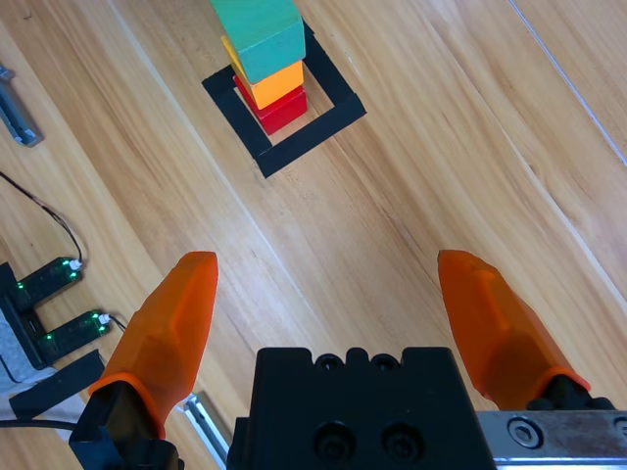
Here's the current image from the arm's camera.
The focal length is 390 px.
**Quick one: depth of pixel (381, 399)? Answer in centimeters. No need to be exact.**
around 7cm

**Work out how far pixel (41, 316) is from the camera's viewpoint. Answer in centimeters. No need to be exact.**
around 33cm

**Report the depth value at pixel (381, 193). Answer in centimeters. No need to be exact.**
around 32cm

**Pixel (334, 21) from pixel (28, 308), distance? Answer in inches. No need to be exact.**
around 14in

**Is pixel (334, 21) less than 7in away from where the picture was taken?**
no

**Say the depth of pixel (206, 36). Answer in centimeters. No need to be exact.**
around 33cm

